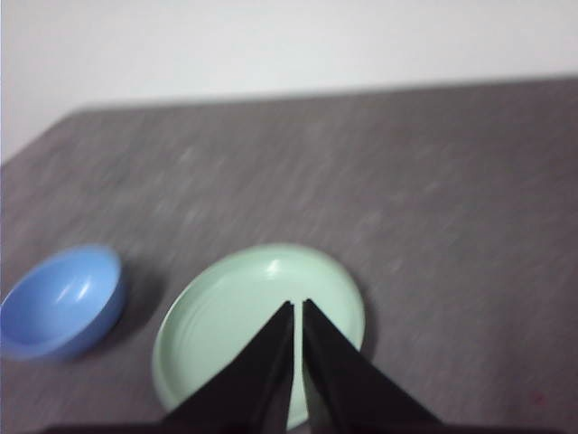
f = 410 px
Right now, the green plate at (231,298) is 13.0 inches from the gripper tips.
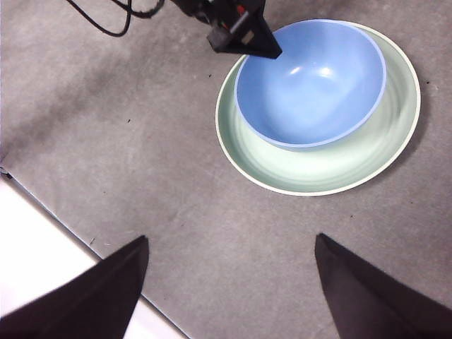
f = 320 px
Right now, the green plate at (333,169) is 8.6 inches from the gripper tips.
